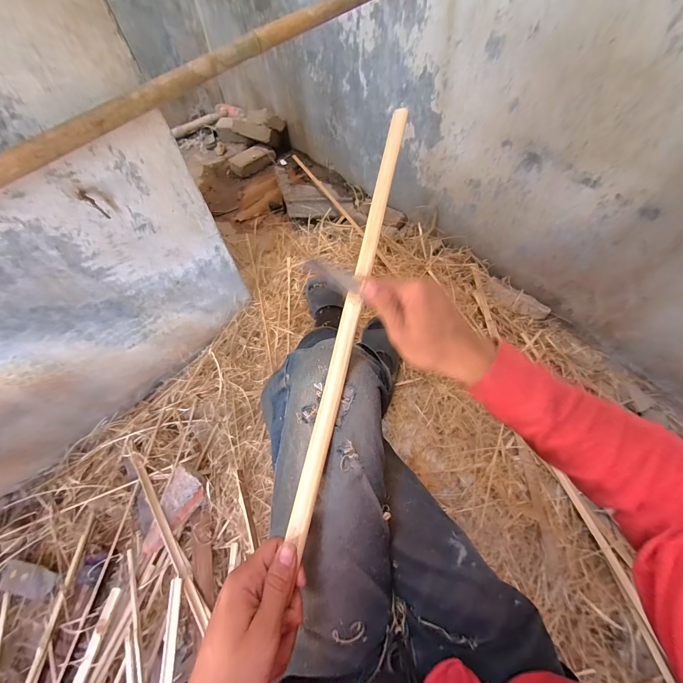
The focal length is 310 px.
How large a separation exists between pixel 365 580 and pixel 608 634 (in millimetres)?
681

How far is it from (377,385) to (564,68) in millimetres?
802

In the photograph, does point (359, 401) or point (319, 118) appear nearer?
point (359, 401)

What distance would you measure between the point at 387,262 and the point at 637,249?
24.68 inches

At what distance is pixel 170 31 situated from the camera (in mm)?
1433

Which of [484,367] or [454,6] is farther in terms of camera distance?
[454,6]

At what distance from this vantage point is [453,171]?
3.142 ft

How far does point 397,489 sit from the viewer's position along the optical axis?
388 millimetres

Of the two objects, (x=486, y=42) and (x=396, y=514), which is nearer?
(x=396, y=514)

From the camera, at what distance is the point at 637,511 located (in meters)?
0.28

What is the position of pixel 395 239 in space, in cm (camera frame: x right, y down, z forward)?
(20.7, -39.1, 117.4)

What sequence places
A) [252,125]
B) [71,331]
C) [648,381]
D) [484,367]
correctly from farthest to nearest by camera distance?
[252,125], [648,381], [71,331], [484,367]

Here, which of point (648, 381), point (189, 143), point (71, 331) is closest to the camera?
point (71, 331)

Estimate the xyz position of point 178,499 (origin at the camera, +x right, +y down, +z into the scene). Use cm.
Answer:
(-39.3, 38.1, 73.9)

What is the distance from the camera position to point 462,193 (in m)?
0.98

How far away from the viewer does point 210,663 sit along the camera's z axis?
0.741ft

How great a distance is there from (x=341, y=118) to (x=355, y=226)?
460 mm

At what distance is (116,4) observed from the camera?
1.27 m

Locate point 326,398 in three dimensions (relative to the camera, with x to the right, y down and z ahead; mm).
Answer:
(-15, 58, 311)

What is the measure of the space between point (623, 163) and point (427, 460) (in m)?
0.79

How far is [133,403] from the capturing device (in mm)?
911

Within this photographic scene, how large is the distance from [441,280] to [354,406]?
826 mm

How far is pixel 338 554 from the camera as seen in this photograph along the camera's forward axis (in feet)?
1.01
